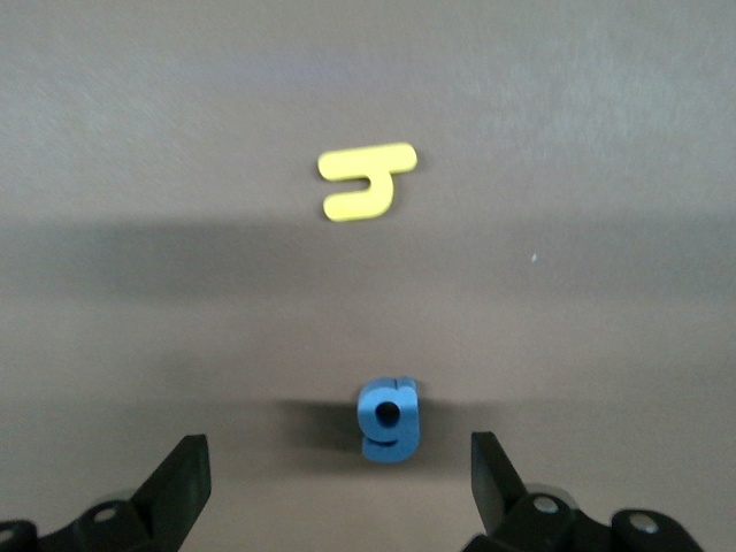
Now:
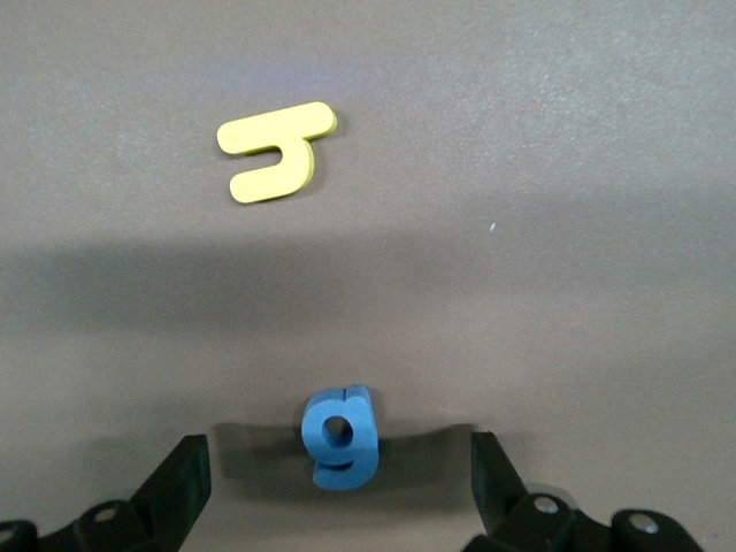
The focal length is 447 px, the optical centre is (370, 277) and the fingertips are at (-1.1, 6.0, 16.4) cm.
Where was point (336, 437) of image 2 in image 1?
[386, 418]
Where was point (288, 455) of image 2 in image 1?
[342, 427]
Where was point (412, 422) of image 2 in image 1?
[452, 406]
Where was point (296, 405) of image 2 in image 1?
[354, 387]
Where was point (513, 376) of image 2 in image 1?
[543, 370]
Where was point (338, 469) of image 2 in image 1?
[384, 445]
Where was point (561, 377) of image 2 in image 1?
[585, 373]
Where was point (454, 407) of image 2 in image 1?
[489, 396]
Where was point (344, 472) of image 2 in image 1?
[389, 447]
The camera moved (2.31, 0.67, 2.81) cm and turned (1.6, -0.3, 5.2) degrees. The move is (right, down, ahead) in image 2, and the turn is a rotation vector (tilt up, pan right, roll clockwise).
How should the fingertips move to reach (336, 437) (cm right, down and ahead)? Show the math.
Same point in image 1: (386, 418)
Lens distortion: small
With the camera's turn undone = (386, 418) rotated by (-1.6, 0.3, -5.2) degrees = (402, 430)
Shift in x = 402 - 336 = 66 px
Pixels from centre = 402 - 370 = 32 px
Depth = (focal length * move right - pixels from centre * move ahead) / shift = (447 * 2.31 - 32 * 2.81) / 66 = (1032.57 - 89.92) / 66 = 942.65 / 66 = 14.3 cm
Right of the camera = (x - centre x) * depth / focal length = (336 - 370) * 14.3 / 447 = -1.1 cm
Down from the camera = (y - centre y) * depth / focal length = (437 - 277) * 14.3 / 447 = 5.1 cm
Offset = (right, down, depth) - fingertips = (-1.1, 5.1, 14.3) - (-1.1, 6.0, 16.4) = (0.0, -0.9, -2.1) cm
Between the fingers? maybe
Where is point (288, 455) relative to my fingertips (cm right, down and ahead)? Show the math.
Same point in image 1: (342, 427)
Lens distortion: small
With the camera's turn undone = (342, 427) rotated by (-1.6, 0.3, -5.2) degrees = (358, 443)
Shift in x = 358 - 288 = 70 px
Pixels from centre = 358 - 370 = -12 px
Depth = (focal length * move right - pixels from centre * move ahead) / shift = (447 * 2.31 - (-12) * 2.81) / 70 = (1032.57 - (-33.72)) / 70 = 1066.29 / 70 = 15.2 cm
Right of the camera = (x - centre x) * depth / focal length = (288 - 370) * 15.2 / 447 = -2.8 cm
Down from the camera = (y - centre y) * depth / focal length = (455 - 277) * 15.2 / 447 = 6.1 cm
Offset = (right, down, depth) - fingertips = (-2.8, 6.1, 15.2) - (-1.1, 6.0, 16.4) = (-1.7, 0.1, -1.2) cm
Between the fingers? yes
